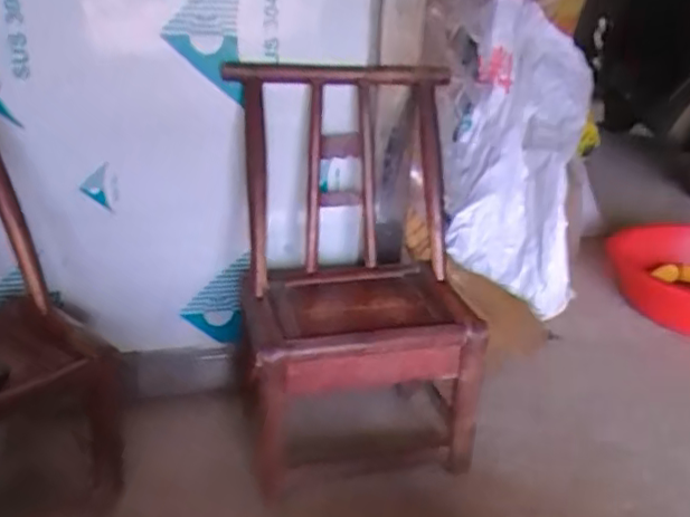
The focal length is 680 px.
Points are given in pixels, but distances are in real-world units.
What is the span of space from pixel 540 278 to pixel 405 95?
0.754 metres

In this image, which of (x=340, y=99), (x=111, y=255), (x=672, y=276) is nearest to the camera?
(x=340, y=99)

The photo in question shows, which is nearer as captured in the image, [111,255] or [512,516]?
[512,516]

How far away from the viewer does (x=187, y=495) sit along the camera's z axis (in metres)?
1.117

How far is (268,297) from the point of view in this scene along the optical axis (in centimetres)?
112.8

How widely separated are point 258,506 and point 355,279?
15.95 inches

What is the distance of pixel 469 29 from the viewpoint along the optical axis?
1434 mm

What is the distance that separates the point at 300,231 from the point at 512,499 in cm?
58.0

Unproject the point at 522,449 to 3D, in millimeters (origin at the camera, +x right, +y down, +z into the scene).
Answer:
(316, 340, 1203)

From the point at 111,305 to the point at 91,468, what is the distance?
0.295 metres

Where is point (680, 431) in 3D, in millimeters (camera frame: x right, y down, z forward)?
(638, 329, 1285)

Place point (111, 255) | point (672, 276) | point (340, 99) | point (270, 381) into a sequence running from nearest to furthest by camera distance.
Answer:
1. point (270, 381)
2. point (340, 99)
3. point (111, 255)
4. point (672, 276)

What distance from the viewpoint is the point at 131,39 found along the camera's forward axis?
1096mm

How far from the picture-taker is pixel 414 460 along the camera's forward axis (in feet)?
3.907

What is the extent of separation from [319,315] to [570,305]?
909 millimetres

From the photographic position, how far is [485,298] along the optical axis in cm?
158.2

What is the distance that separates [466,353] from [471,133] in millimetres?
816

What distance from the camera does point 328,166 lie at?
1185 mm

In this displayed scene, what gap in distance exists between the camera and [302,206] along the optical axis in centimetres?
117.5

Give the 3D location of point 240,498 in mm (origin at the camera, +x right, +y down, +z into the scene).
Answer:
(-170, 392, 1106)

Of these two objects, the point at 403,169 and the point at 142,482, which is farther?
the point at 403,169

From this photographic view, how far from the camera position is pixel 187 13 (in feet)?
3.311

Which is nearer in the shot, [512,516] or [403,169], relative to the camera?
[512,516]
